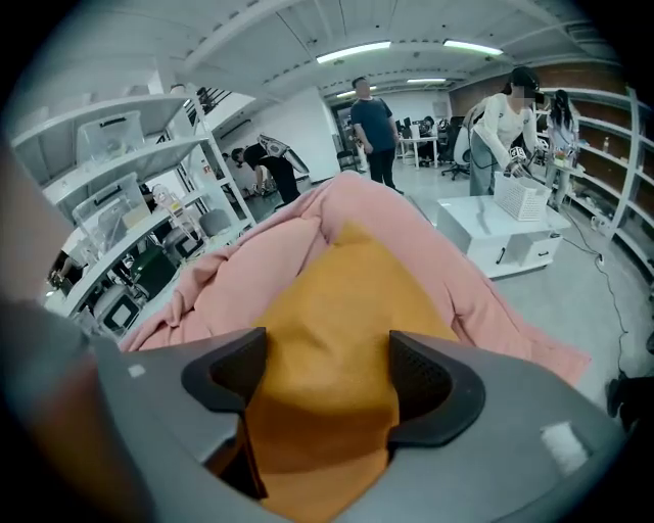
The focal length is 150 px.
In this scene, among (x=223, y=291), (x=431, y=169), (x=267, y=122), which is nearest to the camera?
(x=223, y=291)

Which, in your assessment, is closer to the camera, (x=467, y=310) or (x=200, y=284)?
(x=200, y=284)

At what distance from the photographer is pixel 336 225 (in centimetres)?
22.1

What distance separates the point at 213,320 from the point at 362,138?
6.954 ft

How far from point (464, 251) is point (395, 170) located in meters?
3.442

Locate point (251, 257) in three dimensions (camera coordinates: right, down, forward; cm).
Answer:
(-9.0, 0.3, 17.5)

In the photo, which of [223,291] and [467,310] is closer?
[223,291]

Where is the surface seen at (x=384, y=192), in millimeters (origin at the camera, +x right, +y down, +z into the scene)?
(95, -103, 236)

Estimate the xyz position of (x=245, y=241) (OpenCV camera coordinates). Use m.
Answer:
(-0.109, -0.018, 0.193)

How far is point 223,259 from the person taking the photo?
17.5cm

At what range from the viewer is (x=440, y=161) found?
2.998 meters

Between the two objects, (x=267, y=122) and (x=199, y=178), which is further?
(x=267, y=122)

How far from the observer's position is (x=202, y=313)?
0.141m

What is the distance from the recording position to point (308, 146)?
3.851 m

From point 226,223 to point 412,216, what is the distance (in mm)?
1612

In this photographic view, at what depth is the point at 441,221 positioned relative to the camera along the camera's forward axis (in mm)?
993

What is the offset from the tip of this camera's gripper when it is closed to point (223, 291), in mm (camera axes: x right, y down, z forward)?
(-110, -12, 46)

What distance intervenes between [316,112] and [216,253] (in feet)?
15.937

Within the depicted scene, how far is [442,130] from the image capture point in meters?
2.556

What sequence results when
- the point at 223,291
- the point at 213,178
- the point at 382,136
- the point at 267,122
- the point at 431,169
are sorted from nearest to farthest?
1. the point at 223,291
2. the point at 213,178
3. the point at 382,136
4. the point at 431,169
5. the point at 267,122

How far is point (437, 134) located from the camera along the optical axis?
259.4 centimetres

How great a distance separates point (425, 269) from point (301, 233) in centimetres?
19.2

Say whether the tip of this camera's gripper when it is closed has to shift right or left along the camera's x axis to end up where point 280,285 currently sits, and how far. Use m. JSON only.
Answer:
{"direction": "left", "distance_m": 0.046}

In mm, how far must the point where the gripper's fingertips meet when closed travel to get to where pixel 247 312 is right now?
87

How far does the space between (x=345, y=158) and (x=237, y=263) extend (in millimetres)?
4500

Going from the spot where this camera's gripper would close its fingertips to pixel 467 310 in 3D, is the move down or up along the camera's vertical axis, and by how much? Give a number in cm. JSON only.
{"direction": "down", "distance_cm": 4.4}

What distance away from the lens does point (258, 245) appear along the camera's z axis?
0.607ft
